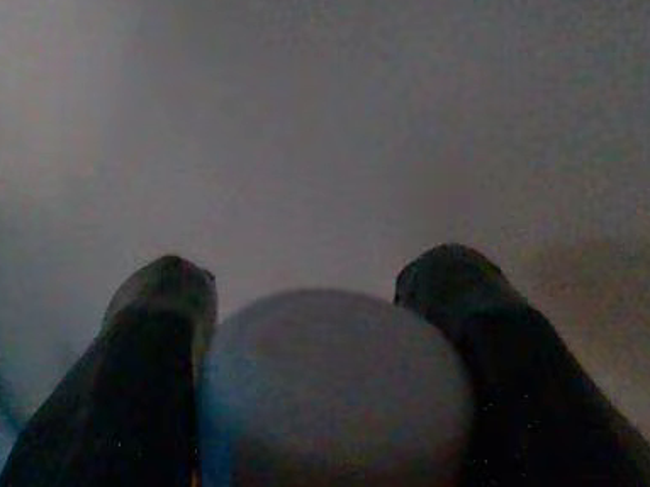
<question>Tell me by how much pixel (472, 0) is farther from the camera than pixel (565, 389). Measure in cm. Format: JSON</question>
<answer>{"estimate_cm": 3.5}</answer>
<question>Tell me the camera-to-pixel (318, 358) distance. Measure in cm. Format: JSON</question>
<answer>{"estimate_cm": 7.0}</answer>
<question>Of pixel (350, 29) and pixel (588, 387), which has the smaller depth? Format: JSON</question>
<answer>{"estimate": "pixel (588, 387)"}</answer>
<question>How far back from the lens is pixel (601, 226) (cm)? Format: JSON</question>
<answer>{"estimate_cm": 10.4}</answer>
